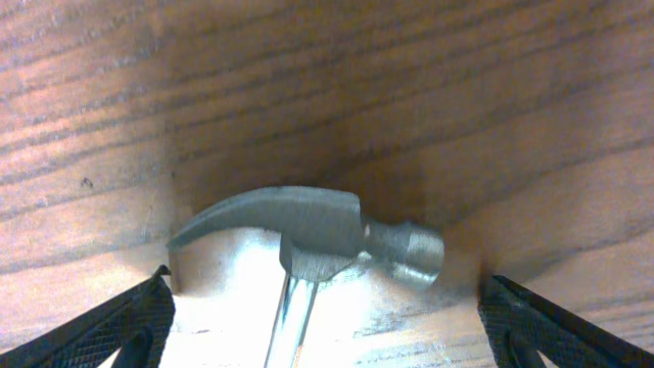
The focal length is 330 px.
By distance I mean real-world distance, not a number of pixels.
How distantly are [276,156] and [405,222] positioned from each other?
4.0cm

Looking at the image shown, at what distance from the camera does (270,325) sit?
0.340ft

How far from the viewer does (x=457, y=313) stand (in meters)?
0.098

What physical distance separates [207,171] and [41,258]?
64mm

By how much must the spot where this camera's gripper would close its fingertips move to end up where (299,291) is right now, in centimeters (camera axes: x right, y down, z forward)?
(-0.7, -0.2, 0.4)

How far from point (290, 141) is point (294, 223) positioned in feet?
0.071

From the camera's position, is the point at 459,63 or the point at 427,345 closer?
the point at 459,63

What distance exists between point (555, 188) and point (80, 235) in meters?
0.137

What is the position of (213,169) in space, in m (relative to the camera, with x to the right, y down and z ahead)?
(-0.031, -0.004, 0.092)

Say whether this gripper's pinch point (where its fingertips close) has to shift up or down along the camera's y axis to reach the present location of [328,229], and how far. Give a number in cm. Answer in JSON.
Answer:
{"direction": "up", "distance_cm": 2.3}

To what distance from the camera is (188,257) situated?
0.327 ft

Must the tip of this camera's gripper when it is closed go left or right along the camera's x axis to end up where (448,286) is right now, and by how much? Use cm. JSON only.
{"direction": "right", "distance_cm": 3.6}

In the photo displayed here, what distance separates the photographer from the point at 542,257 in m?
0.092

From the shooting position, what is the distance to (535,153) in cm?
8.5

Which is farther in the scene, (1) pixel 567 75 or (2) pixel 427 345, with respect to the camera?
(2) pixel 427 345

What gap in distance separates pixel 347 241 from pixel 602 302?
0.254 ft

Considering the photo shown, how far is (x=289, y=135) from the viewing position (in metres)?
0.089

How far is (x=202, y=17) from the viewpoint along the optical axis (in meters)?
0.083

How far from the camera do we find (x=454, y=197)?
90 millimetres

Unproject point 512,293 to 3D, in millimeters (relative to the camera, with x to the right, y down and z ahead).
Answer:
(46, 27, 80)

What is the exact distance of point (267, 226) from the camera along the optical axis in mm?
90

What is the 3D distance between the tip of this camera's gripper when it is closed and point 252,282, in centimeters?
2.2

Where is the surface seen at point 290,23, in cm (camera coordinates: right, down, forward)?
(-0.8, -3.9, 8.2)
